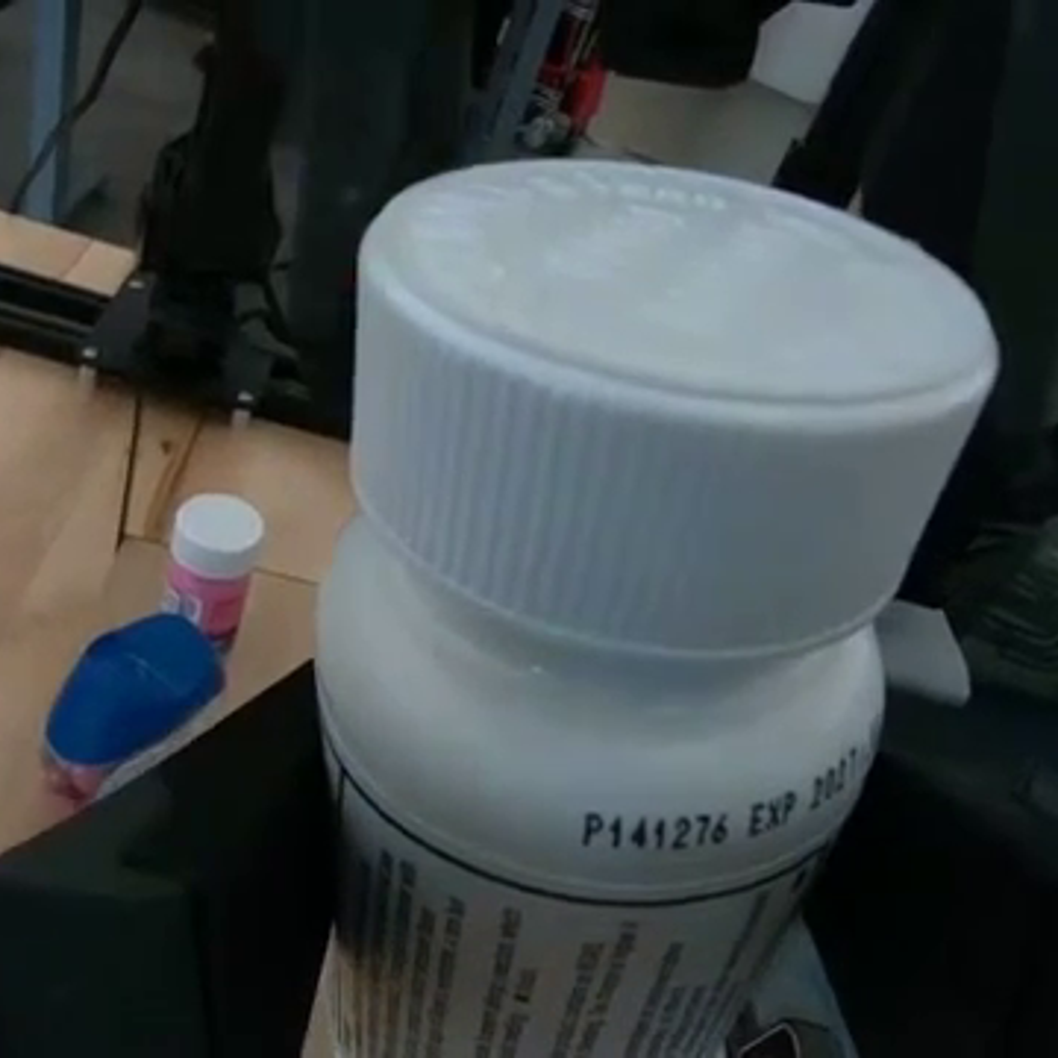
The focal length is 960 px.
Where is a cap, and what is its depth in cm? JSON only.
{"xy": [665, 442], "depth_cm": 5.6}
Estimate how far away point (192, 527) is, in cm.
41.5
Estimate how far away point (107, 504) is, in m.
0.584
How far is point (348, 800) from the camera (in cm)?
8.0
